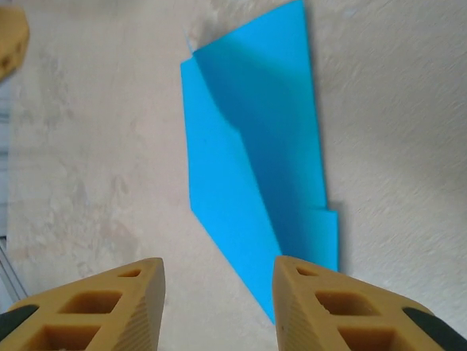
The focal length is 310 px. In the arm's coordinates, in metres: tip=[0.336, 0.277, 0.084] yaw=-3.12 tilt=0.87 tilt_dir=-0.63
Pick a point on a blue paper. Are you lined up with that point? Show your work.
Blue paper: at (256, 184)
Going straight down, the gripper lands at: (324, 232)
Gap right in the image ≈ -0.040 m
Gap up in the image ≈ 0.021 m
Image right, in the arm's axes = (cos(yaw), sin(yaw)) = (cos(-3.12), sin(-3.12)) = (-1.000, -0.022)
Image up, in the arm's axes = (-sin(yaw), cos(yaw)) = (0.022, -1.000)
Move = gap right * image right + gap up * image up = -0.040 * (-1.000, -0.022) + 0.021 * (0.022, -1.000) = (0.040, -0.020) m
Goal = tip + move = (0.336, 0.277) + (0.040, -0.020) = (0.376, 0.257) m
Distance to move = sqrt(0.040^2 + (-0.020)^2) = 0.045 m
Lined up (within 0.02 m)? 0.045 >= 0.02, so no
